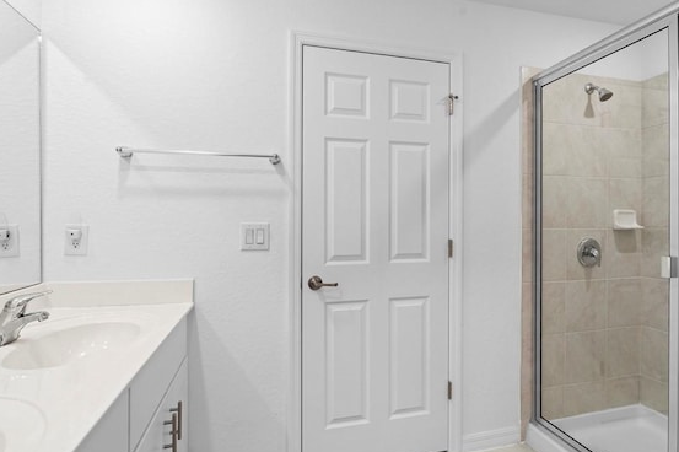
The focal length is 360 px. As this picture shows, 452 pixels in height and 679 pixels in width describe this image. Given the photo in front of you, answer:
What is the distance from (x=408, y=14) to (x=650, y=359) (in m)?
1.93

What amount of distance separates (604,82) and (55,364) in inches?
97.6

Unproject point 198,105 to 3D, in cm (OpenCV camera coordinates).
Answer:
(-62, -53, 164)

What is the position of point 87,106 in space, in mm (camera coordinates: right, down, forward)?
(-1030, -491, 1550)

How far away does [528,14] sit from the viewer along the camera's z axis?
1.97 meters

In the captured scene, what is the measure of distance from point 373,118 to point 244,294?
1.03 metres

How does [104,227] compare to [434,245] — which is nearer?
[104,227]

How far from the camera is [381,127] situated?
179 cm

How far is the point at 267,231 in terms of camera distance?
169 centimetres

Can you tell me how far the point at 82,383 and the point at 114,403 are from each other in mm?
120

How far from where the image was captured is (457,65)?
1873mm

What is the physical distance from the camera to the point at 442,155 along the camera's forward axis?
186 centimetres

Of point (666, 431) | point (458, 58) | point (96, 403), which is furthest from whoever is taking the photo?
point (458, 58)

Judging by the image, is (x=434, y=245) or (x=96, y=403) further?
(x=434, y=245)

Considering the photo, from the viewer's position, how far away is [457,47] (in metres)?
1.88

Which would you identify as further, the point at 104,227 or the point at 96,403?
the point at 104,227

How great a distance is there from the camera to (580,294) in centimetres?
182

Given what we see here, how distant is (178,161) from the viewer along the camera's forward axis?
5.31 ft

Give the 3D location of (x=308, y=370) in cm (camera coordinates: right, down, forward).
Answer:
(-14, 68, 172)

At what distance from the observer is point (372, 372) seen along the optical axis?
1.78m

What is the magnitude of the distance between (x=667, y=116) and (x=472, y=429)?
1699 millimetres

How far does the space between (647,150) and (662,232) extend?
35cm

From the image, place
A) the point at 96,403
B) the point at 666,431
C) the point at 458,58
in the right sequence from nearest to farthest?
the point at 96,403
the point at 666,431
the point at 458,58
